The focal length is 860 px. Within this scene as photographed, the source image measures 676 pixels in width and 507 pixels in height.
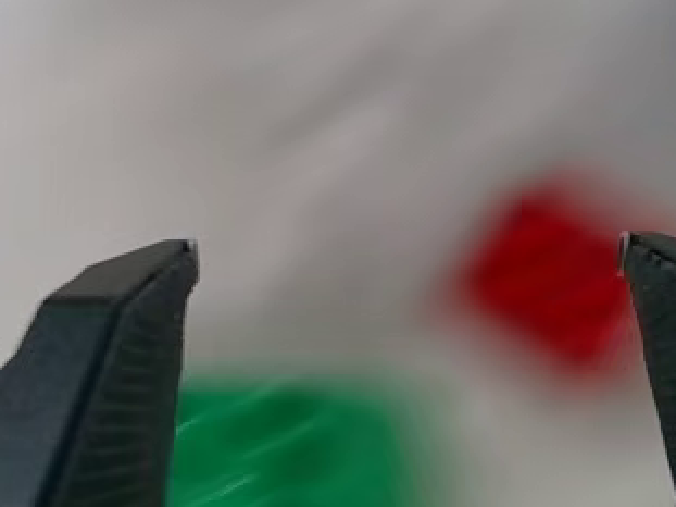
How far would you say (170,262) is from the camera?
0.314ft

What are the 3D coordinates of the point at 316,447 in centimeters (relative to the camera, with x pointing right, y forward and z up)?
(-0.3, 13.9, -3.1)

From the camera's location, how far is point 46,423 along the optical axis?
0.216 ft

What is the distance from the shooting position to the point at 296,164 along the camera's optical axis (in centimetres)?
18.9

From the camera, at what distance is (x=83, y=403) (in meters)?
0.07

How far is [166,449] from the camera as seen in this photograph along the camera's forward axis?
0.09m

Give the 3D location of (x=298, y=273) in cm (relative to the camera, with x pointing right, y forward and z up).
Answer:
(-0.8, 17.2, -0.4)

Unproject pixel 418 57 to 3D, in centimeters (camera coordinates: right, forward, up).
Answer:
(1.9, 20.2, 4.7)

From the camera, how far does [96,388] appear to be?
69mm

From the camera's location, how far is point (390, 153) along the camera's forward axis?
18.9 cm

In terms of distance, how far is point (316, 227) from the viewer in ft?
0.59

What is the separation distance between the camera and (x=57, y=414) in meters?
0.07
